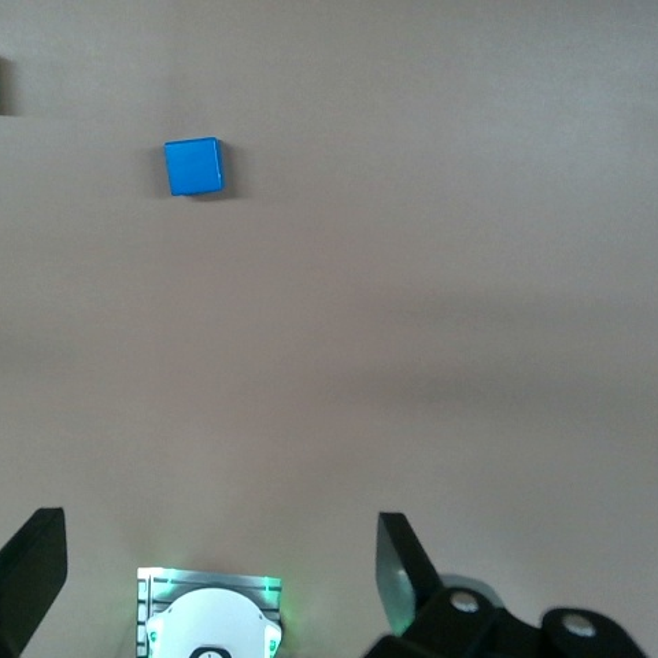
Operator: How far from the tips of my gripper is the blue block at (x=193, y=158)? Tell me briefly.
Robot: approx 0.411 meters
